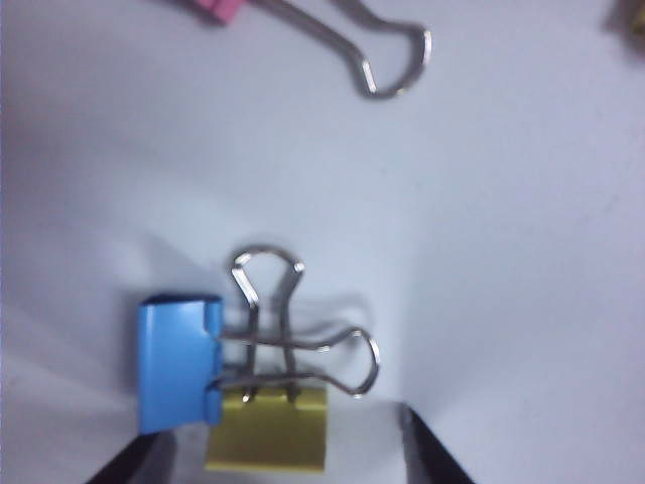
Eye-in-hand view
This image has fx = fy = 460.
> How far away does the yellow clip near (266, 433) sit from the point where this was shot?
approximately 97 mm
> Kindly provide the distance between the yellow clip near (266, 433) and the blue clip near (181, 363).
approximately 23 mm
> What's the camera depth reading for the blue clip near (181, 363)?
approximately 92 mm
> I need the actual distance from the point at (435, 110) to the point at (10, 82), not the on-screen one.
approximately 80 mm
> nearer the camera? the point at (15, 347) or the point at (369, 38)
the point at (369, 38)
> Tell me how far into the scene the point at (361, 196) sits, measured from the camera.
approximately 89 mm
